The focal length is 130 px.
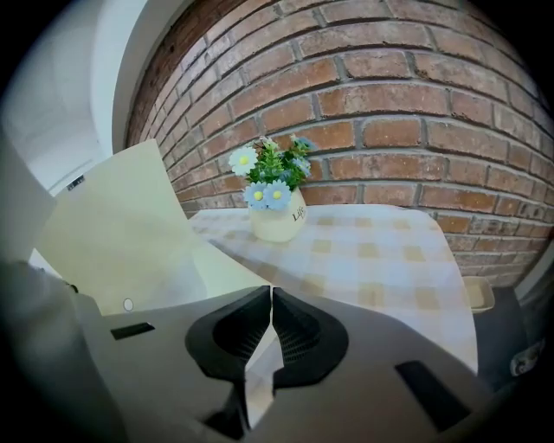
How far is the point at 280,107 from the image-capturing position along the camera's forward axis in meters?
0.207

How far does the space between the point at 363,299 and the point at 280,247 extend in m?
0.154

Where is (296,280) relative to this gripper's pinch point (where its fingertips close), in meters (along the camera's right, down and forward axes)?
(0.037, 0.032, 0.071)

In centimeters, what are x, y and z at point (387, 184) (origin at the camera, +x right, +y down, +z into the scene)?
(21.7, -7.2, 20.3)

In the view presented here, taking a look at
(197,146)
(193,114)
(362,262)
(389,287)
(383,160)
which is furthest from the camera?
(197,146)

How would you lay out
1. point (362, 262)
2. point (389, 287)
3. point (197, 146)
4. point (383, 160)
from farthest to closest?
point (197, 146)
point (383, 160)
point (362, 262)
point (389, 287)

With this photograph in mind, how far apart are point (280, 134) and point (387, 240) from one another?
10.88 inches

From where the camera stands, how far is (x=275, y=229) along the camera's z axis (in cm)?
23.5

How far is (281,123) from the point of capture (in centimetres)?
22.5

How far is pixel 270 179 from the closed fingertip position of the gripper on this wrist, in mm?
144

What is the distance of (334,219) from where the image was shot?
248 mm

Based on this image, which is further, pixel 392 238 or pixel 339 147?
pixel 339 147

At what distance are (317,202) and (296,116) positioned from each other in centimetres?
19.0

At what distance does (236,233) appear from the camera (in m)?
0.326

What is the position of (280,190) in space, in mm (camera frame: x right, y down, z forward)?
(6, -38, 158)

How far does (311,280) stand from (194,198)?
0.591 meters

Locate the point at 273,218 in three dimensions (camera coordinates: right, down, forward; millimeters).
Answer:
(-3, -6, 224)

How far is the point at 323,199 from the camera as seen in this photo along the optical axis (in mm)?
286

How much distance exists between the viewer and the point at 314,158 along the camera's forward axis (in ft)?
0.795

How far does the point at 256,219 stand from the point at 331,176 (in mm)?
174

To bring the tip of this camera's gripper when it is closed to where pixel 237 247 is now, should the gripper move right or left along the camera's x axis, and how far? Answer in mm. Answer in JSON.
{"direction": "left", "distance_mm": 77}

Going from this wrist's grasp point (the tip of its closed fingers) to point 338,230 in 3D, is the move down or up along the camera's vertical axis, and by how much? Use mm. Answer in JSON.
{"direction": "up", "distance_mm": 37}

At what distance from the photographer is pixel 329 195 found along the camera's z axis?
0.275 metres

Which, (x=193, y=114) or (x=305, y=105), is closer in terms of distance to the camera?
(x=305, y=105)

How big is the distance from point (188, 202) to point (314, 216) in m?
0.624

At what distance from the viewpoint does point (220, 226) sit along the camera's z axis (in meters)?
0.383

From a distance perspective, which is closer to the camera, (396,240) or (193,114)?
(396,240)
